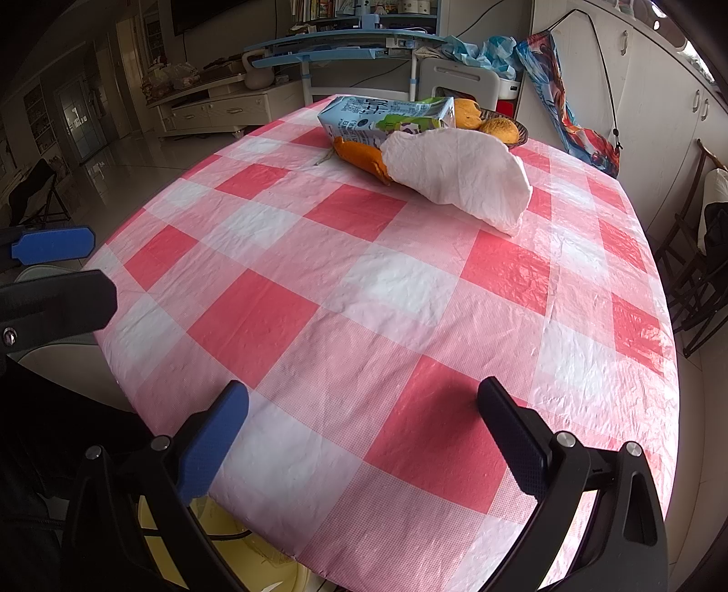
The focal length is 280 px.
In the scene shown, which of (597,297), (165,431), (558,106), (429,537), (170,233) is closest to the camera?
(429,537)

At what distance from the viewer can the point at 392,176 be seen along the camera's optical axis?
178 mm

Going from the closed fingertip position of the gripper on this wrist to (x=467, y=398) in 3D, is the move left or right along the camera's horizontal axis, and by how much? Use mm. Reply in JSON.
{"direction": "right", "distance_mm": 44}

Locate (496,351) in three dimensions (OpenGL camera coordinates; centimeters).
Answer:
(6.5, -2.2, -12.6)

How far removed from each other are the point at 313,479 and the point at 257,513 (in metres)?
0.029

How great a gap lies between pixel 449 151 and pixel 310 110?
1.019ft

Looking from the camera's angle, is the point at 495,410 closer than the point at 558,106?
Yes

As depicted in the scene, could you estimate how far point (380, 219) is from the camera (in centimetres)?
18.5

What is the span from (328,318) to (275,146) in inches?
9.49

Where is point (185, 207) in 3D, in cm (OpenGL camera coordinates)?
(-16.1, 8.8, -20.5)

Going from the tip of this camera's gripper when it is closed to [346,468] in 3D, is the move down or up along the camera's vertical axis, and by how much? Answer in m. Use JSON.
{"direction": "down", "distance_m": 0.027}

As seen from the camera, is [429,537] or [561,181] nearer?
[429,537]

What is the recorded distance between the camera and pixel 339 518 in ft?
0.275

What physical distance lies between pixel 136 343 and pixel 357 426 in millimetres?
138

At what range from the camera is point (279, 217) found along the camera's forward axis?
18.8 cm

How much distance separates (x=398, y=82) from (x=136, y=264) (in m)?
1.416

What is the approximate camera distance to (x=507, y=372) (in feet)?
0.389

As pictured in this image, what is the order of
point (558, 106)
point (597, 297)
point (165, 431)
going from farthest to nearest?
point (558, 106)
point (597, 297)
point (165, 431)

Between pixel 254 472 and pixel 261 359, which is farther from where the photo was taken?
pixel 261 359

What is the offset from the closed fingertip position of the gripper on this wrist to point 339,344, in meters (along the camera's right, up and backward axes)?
(-0.013, 0.018, -0.001)

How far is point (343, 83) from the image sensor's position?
1170mm

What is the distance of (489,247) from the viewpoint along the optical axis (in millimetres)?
170

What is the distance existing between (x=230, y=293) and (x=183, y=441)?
0.100m

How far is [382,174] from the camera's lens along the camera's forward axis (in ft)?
0.658

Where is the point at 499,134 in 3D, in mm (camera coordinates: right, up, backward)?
(155, 195, -249)

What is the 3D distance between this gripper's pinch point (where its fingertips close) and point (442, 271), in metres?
0.077

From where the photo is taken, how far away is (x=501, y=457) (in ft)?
0.312
